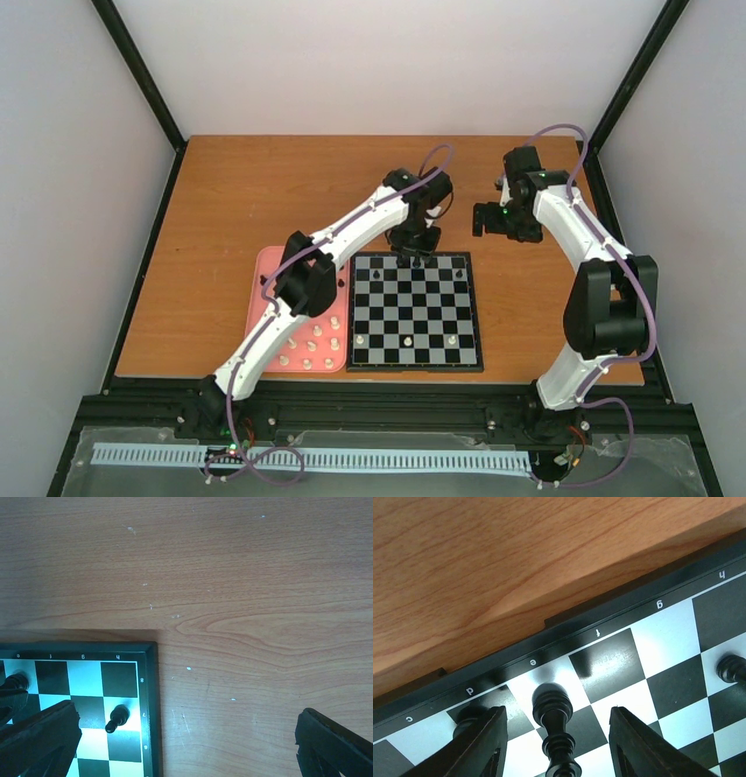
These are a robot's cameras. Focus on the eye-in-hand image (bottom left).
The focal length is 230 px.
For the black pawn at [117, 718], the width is 1.5 cm.
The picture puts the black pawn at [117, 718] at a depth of 19.2 cm.
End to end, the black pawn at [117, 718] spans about 2.6 cm.
